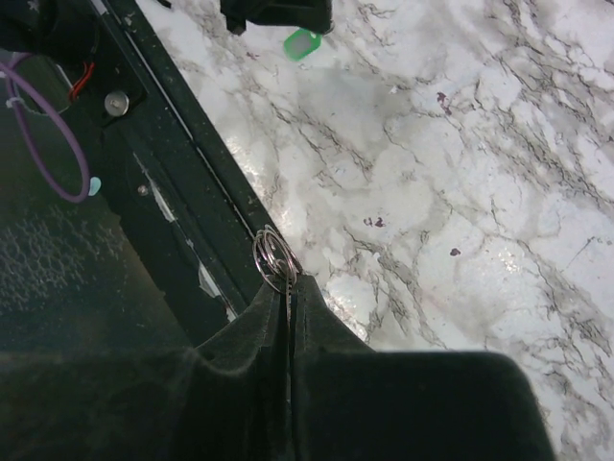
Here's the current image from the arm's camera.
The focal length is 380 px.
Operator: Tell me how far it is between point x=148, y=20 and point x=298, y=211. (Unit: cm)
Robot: 27.4 centimeters
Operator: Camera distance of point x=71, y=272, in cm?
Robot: 44.8 centimeters
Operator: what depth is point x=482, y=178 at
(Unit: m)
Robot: 0.362 meters
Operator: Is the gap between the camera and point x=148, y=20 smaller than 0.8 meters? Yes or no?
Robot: Yes
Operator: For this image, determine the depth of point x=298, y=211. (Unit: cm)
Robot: 39.6 centimeters
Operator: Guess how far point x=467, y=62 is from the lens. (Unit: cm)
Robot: 35.9 centimeters
